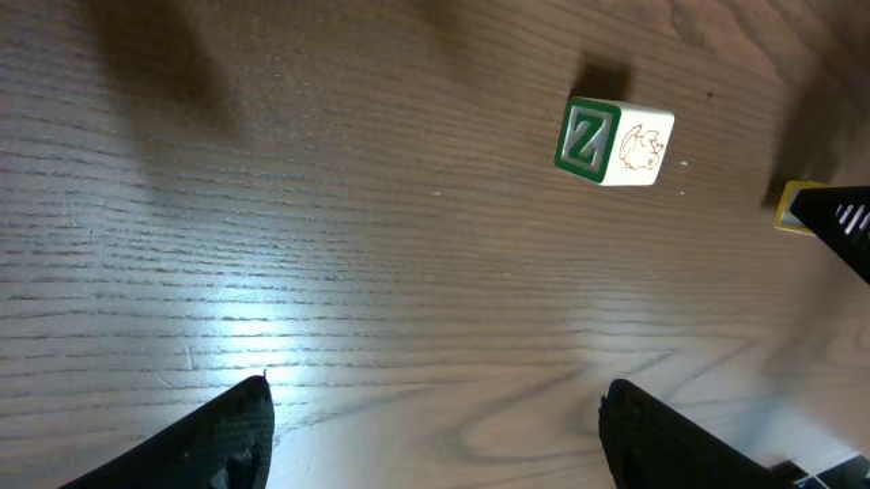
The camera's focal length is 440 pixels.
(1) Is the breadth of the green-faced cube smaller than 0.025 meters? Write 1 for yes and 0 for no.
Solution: 0
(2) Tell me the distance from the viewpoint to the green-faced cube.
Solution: 0.164 meters
